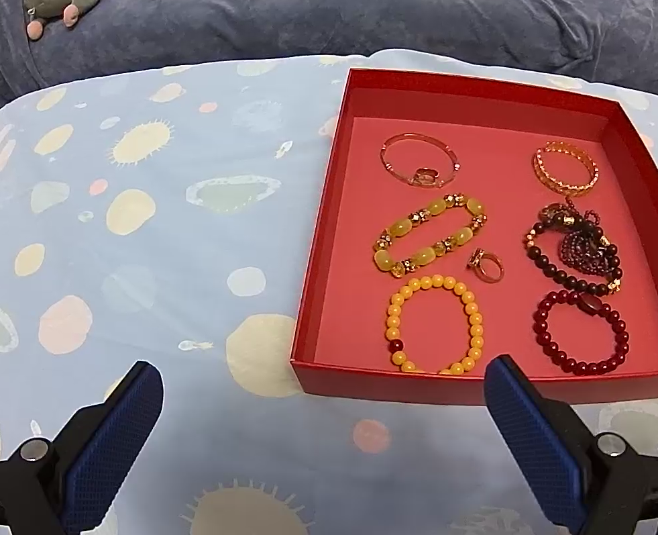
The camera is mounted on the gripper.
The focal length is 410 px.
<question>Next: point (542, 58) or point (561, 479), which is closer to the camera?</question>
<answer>point (561, 479)</answer>
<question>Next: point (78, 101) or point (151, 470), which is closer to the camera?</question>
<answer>point (151, 470)</answer>
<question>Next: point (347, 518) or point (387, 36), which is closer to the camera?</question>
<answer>point (347, 518)</answer>
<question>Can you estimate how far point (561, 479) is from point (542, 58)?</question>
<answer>roughly 898 millimetres</answer>
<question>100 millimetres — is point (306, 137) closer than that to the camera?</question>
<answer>no</answer>
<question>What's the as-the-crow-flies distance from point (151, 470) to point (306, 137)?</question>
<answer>roughly 270 millimetres</answer>
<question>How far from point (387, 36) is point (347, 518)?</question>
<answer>roughly 801 millimetres</answer>
